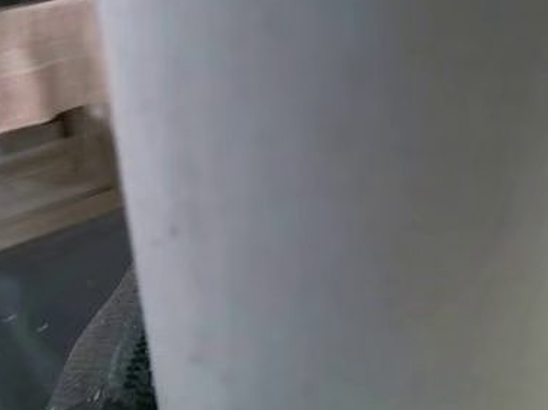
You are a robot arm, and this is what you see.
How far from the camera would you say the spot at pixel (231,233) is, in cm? 5.1 centimetres.
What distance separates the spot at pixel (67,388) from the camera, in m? 0.069 metres.
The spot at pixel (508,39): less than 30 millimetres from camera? No.
